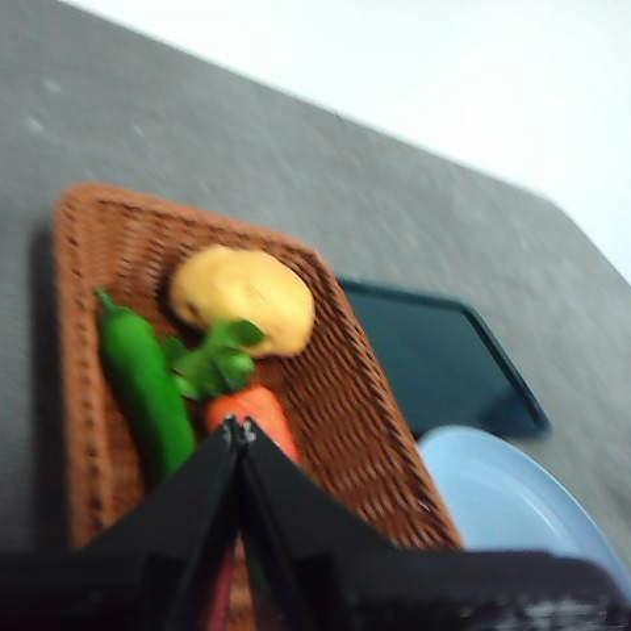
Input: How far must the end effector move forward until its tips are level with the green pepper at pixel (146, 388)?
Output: Approx. 15.0 centimetres.
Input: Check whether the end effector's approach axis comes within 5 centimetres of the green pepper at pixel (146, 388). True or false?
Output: False.
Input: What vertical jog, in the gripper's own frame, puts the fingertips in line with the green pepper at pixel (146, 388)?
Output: 6.6 centimetres down.
